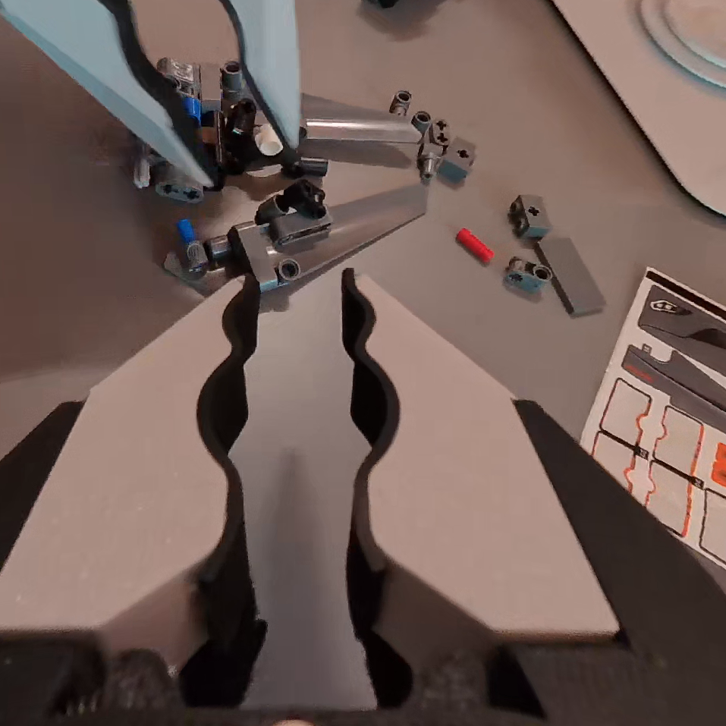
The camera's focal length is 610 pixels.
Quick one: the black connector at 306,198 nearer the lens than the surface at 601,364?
Yes

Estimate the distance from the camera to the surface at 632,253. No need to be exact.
Approx. 26 centimeters

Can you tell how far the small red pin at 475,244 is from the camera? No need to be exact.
Approx. 23 centimeters

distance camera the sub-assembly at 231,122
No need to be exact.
Approx. 21 centimeters

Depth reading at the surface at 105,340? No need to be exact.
Approx. 18 centimeters

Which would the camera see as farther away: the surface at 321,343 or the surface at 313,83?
The surface at 313,83

